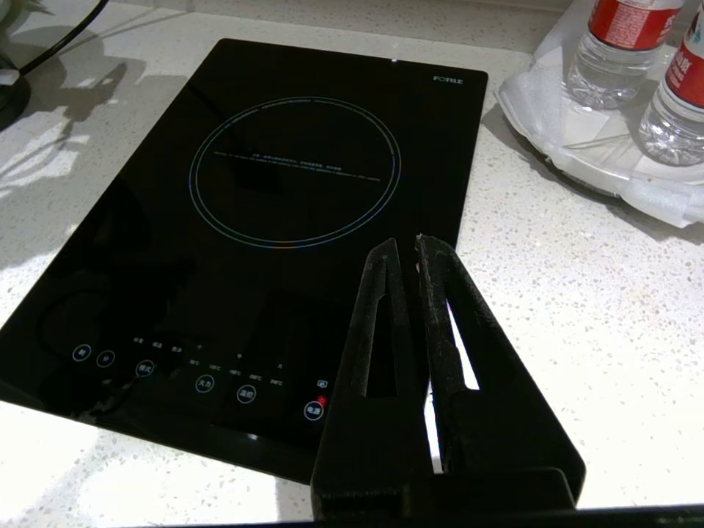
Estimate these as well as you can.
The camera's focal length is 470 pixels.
Comparing the spot at pixel (x=42, y=53) and the spot at pixel (x=109, y=177), the smaller distance from the camera belongs to the spot at pixel (x=109, y=177).
The spot at pixel (x=318, y=138) lies at a distance from the spot at pixel (x=616, y=134) of about 10.4in.
The spot at pixel (x=616, y=134) appears at a camera distance of 15.4in.
